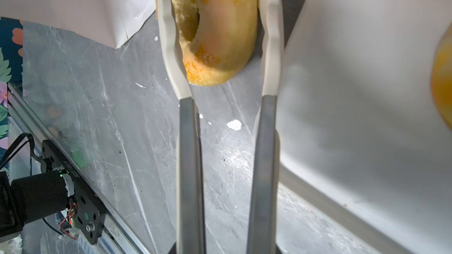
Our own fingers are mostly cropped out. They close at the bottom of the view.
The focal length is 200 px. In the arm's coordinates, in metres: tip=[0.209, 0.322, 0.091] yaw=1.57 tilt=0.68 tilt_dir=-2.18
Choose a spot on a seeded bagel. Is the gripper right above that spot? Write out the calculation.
Seeded bagel: at (212, 23)
Where the gripper would land: (277, 193)
Offset right in the image ~ -0.028 m
Offset up in the image ~ 0.111 m
Image right, in the arm's axes = (cos(yaw), sin(yaw)) = (cos(1.57), sin(1.57)) = (0.001, 1.000)
Image up, in the arm's axes = (-sin(yaw), cos(yaw)) = (-1.000, 0.001)
Move = offset right * image right + offset up * image up = -0.028 * (0.001, 1.000) + 0.111 * (-1.000, 0.001) = (-0.111, -0.028) m
Goal = tip + move = (0.209, 0.322) + (-0.111, -0.028) = (0.098, 0.294) m
Length of the move = sqrt((-0.111)**2 + (-0.028)**2) = 0.114 m
Lined up (within 0.02 m)? 0.114 >= 0.02, so no
